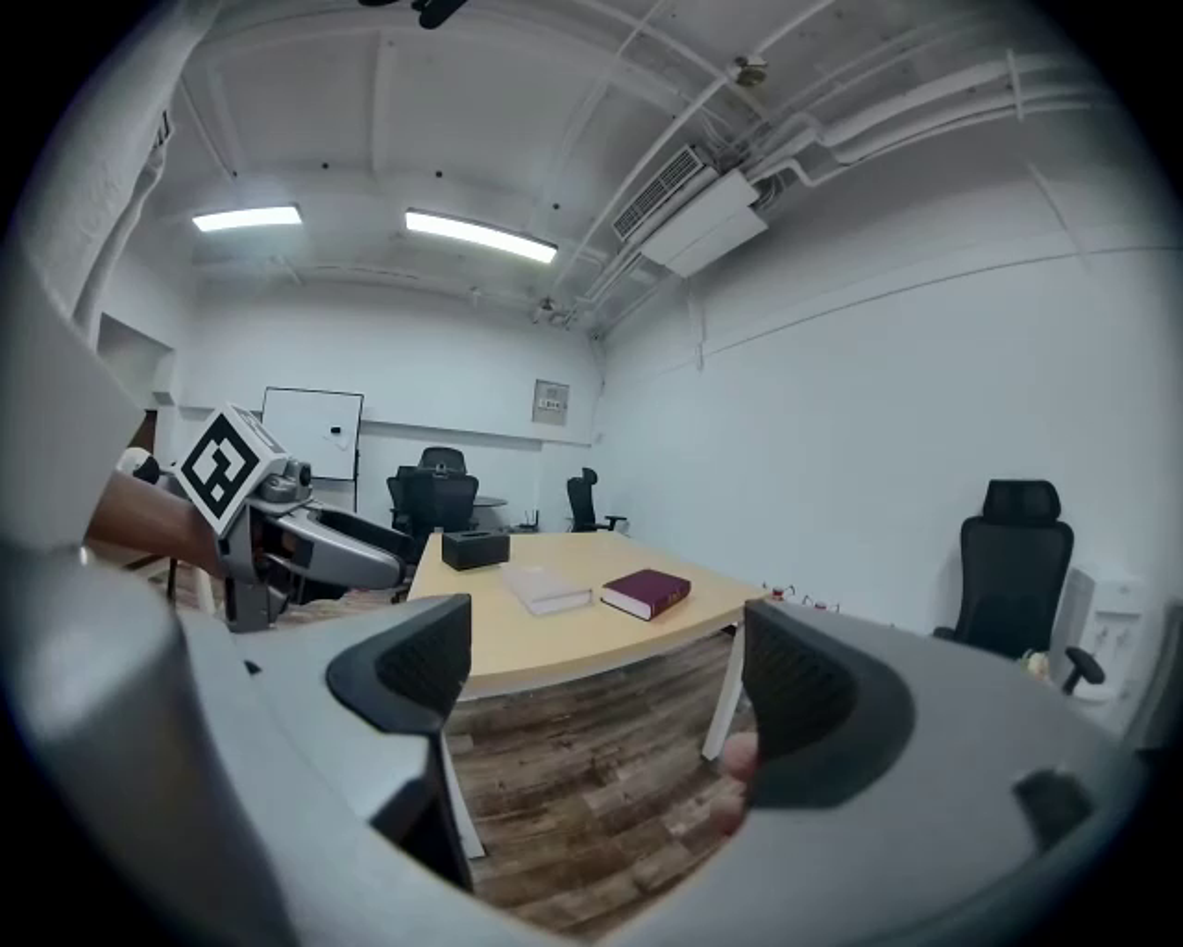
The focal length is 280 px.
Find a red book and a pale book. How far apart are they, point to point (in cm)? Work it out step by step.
Red book: pixel (644, 594), depth ≈ 64.3 cm
Pale book: pixel (549, 589), depth ≈ 64.8 cm
Gap in the image plane ≈ 23.3 cm
Depth gap = 64.8 − 64.3 = 0.5 cm
Total distance = √(gap in the image plane² + depth gap²) = √(23.3² + 0.5²) = 23.3 cm
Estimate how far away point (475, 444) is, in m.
3.052
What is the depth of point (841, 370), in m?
1.204
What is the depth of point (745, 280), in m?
1.774
